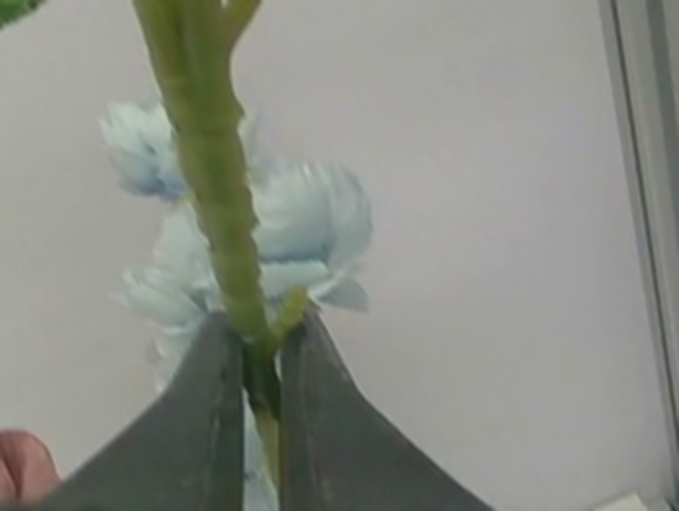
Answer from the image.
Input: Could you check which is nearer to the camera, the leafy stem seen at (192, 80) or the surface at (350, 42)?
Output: The leafy stem seen at (192, 80) is nearer.
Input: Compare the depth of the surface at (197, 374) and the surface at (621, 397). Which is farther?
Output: The surface at (621, 397), by depth.
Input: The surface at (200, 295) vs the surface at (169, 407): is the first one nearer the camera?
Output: No.
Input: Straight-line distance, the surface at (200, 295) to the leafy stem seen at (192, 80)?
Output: Close to 0.227 m.
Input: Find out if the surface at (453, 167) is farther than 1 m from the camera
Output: No.
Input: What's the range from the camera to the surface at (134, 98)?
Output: 0.483 m, roughly.
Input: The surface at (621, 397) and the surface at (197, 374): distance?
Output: About 0.603 m apart.
